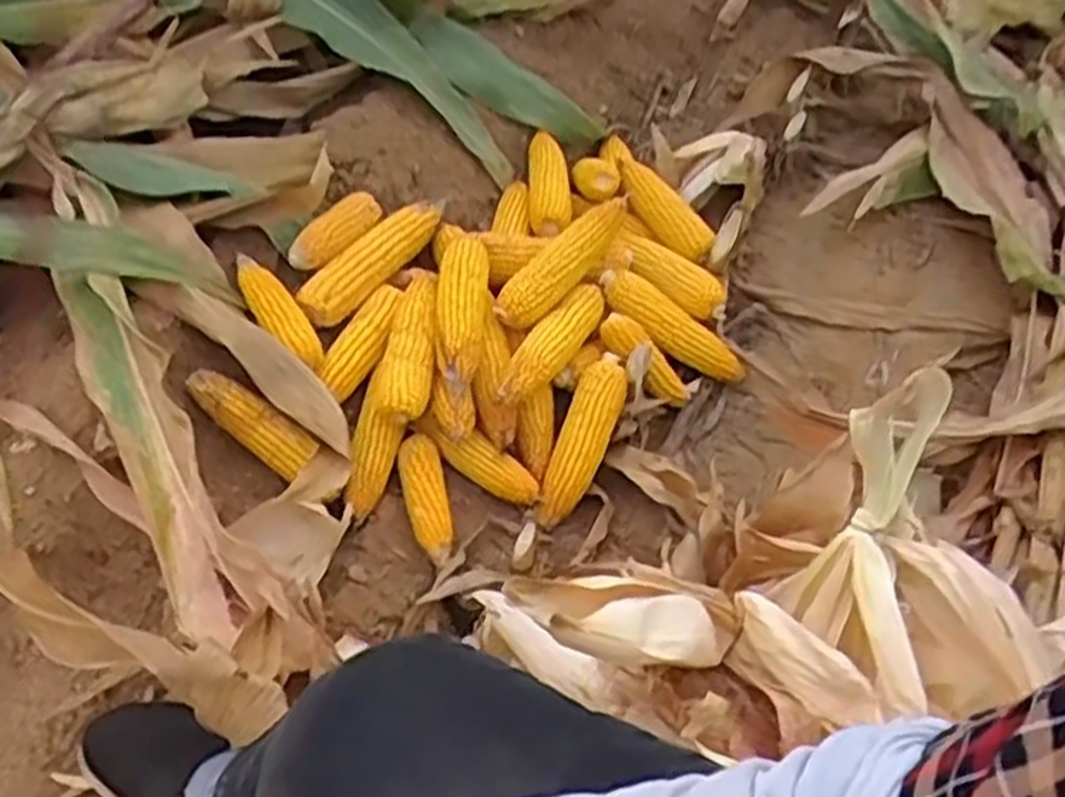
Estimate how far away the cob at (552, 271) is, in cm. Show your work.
Opposite edges: (500, 320), (625, 203)
Physical size: about 19.8 cm
Size in the image = sqrt((625 - 500)^2 + (320 - 203)^2) = 171 px
Focal length: about 960 px
Depth = focal length * physical size / size in the image = 960 * 19.8 / 171 = 111.2 cm
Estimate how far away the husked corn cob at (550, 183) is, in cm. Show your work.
Opposite edges: (547, 132), (552, 236)
Physical size: about 13.9 cm
Size in the image = sqrt((552 - 547)^2 + (236 - 132)^2) = 104 px
Depth = focal length * physical size / size in the image = 960 * 13.9 / 104 = 128.3 cm
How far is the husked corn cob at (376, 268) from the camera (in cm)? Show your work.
Opposite edges: (306, 314), (443, 206)
Physical size: about 20.3 cm
Size in the image = sqrt((443 - 306)^2 + (314 - 206)^2) = 174 px
Depth = focal length * physical size / size in the image = 960 * 20.3 / 174 = 112.0 cm
